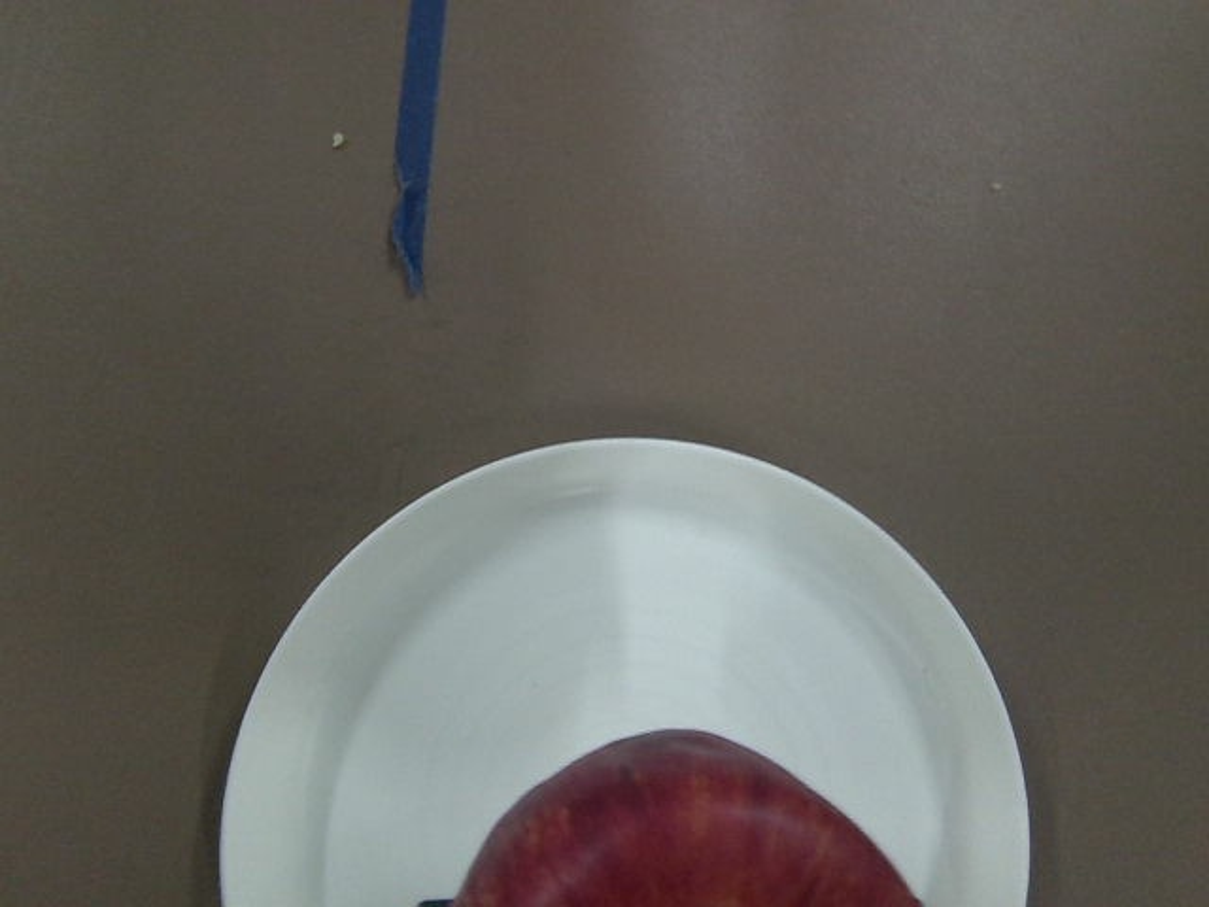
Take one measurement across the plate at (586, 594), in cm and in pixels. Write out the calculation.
Actual span ≈ 17.1 cm
Opposite edges: (263, 672), (990, 672)
Span in the image = 990 - 263 = 727 px
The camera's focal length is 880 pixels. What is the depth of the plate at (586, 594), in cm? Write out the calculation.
Depth = focal length × actual span / span in the image = 880 × 17.1 / 727 = 20.7 cm
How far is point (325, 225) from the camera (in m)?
0.232
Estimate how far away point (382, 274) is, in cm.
23.1
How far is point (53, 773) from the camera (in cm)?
21.1
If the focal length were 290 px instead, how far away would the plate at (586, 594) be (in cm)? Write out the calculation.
Depth = focal length × actual span / span in the image = 290 × 17.1 / 727 = 6.8 cm
